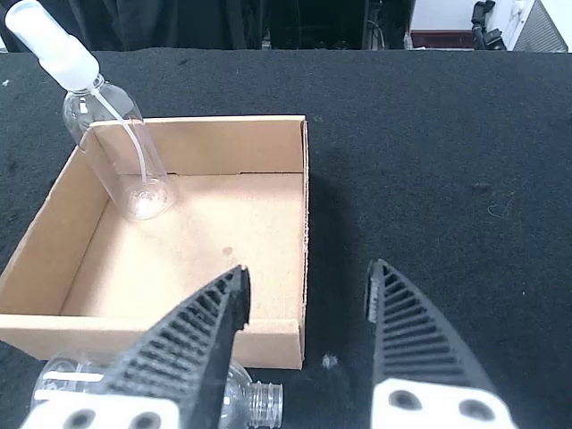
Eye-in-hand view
Question: Guess how far pixel (146, 194) is from the lens.
Answer: 25.9 centimetres

Question: how far away is pixel (463, 72) from the camera in this shot
Answer: 34.2 centimetres

Question: Depth ordering question: pixel (281, 273) in front of pixel (271, 192) relative to the camera?
Answer: Yes

Question: Are the camera and pixel (157, 222) separated by more than 60 centimetres?
Answer: No

Question: how far away is pixel (77, 79) from the camera in this shot
Answer: 19.5 centimetres

Question: what is distance of pixel (64, 382) to the camera
Answer: 17.8 centimetres

Question: How far off is pixel (77, 79) from pixel (463, 72)?
Answer: 29.6 centimetres

Question: How far do you reckon pixel (146, 194) is from pixel (157, 222)?
Answer: 2.2 centimetres

